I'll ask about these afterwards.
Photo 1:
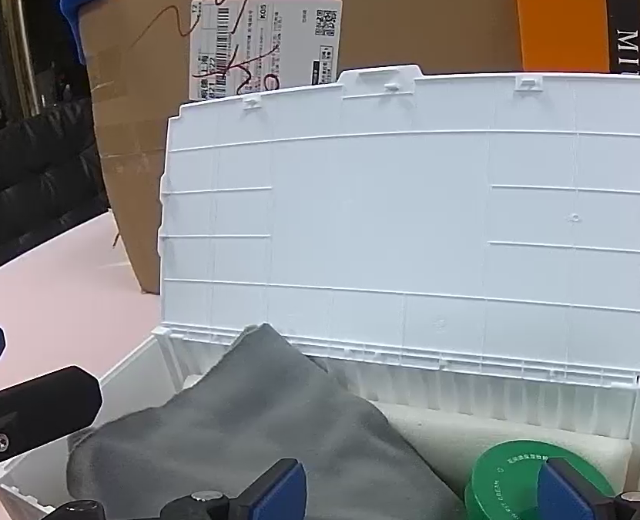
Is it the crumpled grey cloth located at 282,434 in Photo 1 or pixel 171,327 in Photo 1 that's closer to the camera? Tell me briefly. The crumpled grey cloth located at 282,434 in Photo 1, it seems.
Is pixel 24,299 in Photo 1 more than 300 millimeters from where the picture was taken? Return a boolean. true
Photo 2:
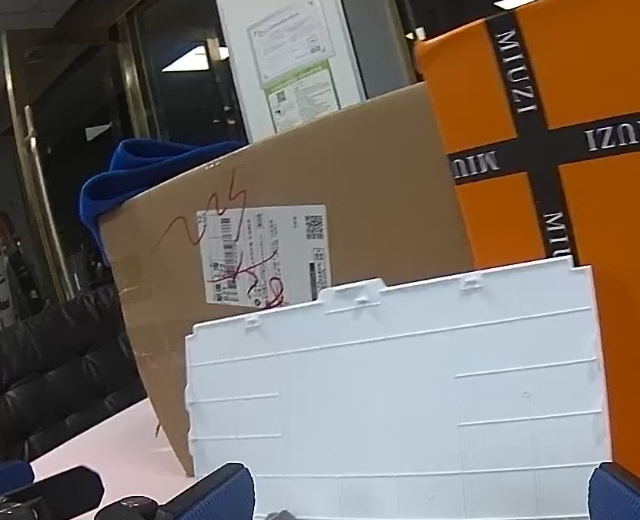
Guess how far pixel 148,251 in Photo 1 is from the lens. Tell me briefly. Roughly 518 millimeters.
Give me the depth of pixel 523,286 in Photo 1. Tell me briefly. It's about 181 millimeters away.
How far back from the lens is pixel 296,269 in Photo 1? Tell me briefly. I'd say 223 millimeters.
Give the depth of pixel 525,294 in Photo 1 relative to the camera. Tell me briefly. Close to 181 millimeters.
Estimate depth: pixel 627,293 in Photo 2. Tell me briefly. Looks like 206 millimeters.
